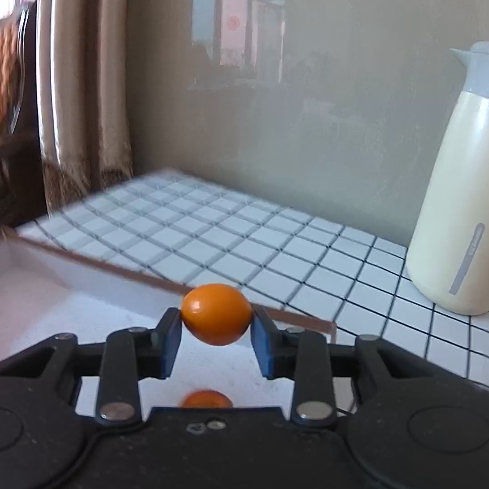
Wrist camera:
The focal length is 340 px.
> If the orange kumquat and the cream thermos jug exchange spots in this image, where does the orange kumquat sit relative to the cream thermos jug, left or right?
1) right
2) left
1) right
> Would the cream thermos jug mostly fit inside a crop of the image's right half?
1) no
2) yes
2) yes
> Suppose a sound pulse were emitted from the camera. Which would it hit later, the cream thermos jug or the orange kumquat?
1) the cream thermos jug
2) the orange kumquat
1) the cream thermos jug
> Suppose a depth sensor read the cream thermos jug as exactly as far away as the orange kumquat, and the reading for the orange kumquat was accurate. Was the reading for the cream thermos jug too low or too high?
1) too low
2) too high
1) too low
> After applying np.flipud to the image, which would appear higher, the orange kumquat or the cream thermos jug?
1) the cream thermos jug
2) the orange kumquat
2) the orange kumquat
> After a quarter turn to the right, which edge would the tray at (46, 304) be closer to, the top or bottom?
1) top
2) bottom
1) top
